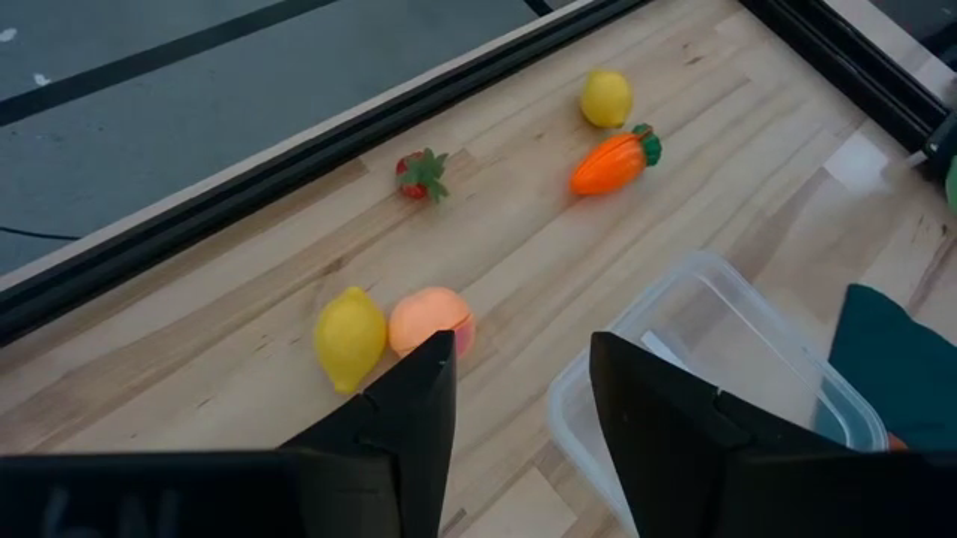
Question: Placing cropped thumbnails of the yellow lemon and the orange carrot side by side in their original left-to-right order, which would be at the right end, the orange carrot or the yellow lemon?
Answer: The orange carrot.

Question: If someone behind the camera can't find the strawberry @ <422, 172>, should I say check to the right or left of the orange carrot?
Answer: Left.

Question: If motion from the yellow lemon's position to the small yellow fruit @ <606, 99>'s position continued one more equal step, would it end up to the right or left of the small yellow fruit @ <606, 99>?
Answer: Right.

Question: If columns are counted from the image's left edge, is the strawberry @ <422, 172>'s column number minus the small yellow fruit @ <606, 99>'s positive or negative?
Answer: Negative.

